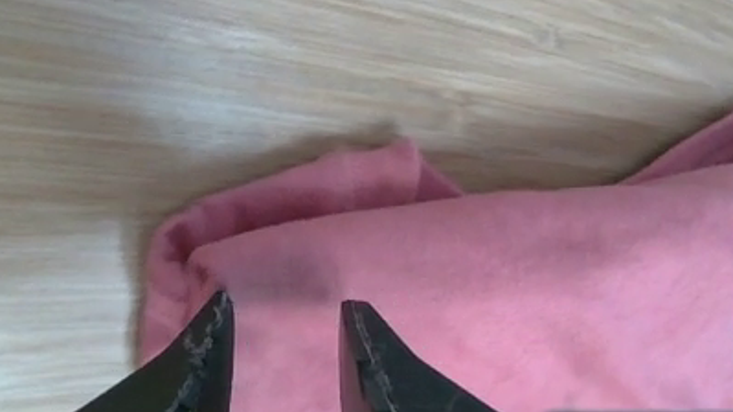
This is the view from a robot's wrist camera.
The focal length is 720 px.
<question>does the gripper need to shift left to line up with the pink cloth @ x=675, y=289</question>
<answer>No</answer>
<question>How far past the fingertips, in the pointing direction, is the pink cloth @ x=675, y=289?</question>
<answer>About 4.3 cm</answer>
